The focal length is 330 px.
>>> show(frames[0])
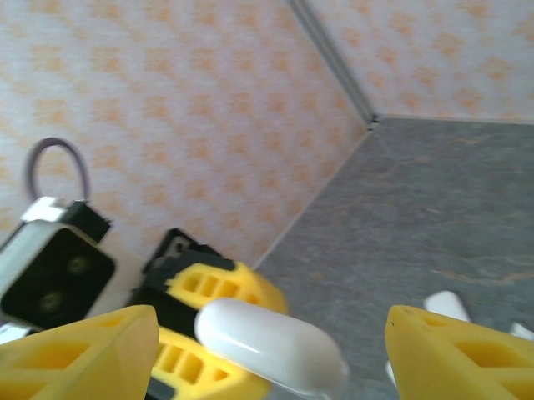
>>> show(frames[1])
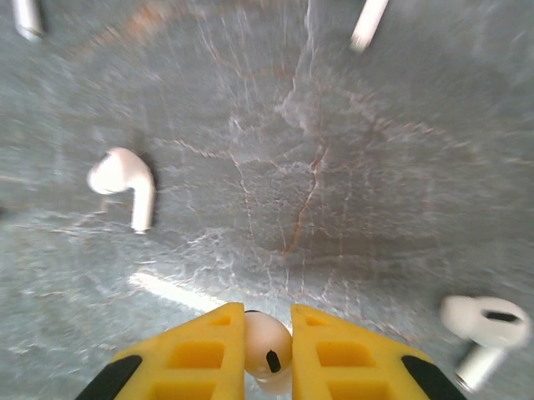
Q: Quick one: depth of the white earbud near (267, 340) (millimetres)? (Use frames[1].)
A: The white earbud near (267, 340) sits about 81 millimetres away.
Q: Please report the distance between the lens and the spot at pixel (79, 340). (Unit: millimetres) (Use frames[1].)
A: 144 millimetres from the camera.
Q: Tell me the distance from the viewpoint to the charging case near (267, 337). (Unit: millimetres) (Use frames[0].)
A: Approximately 116 millimetres.
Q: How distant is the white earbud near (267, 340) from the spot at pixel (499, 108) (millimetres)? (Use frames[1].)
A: Best guess: 99 millimetres.
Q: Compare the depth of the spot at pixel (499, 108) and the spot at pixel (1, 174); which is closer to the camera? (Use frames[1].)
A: The spot at pixel (499, 108), I think.
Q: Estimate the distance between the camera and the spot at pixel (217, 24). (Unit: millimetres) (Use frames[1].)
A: That's 116 millimetres.
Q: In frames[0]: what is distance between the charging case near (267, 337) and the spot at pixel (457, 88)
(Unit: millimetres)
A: About 700 millimetres apart.
